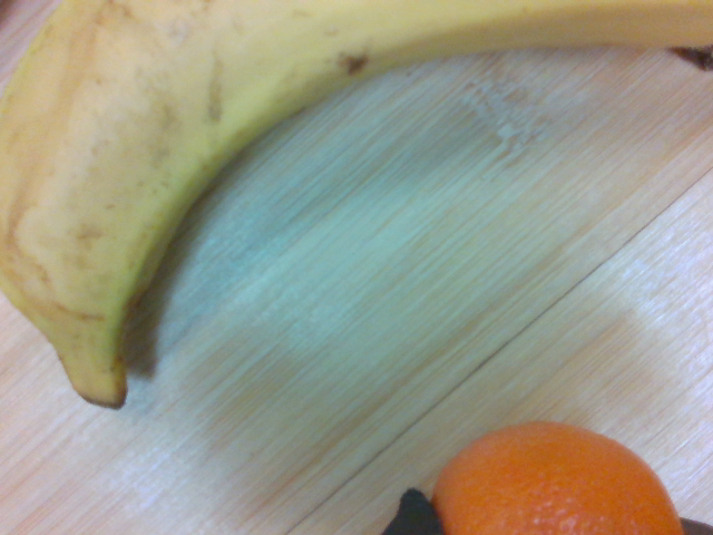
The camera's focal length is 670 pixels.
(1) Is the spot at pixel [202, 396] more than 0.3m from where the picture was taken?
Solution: No.
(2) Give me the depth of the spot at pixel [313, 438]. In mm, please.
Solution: About 150mm.
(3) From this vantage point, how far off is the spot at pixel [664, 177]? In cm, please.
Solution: About 15.4cm.
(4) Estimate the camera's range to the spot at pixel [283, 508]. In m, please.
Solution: About 0.150m.
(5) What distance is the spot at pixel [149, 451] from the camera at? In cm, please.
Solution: About 14.9cm.
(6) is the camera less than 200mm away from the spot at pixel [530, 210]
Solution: Yes.
